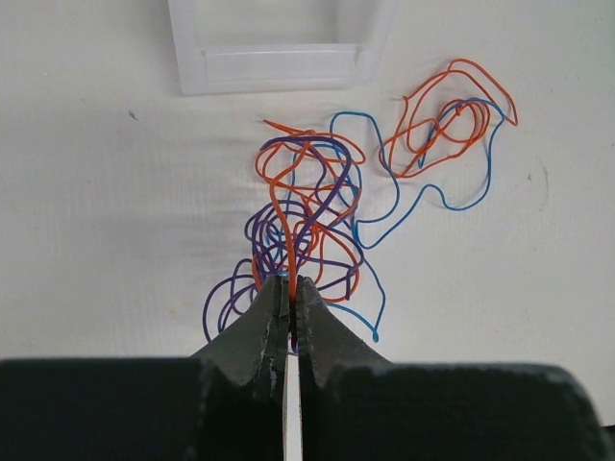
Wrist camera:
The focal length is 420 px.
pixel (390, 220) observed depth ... 0.311 metres
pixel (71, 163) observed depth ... 0.254 metres
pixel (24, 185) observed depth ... 0.249 metres
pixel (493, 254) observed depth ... 0.336 metres
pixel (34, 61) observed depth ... 0.243 metres
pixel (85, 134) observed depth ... 0.254 metres
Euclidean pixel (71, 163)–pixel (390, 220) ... 0.218 metres
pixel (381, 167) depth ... 0.304 metres
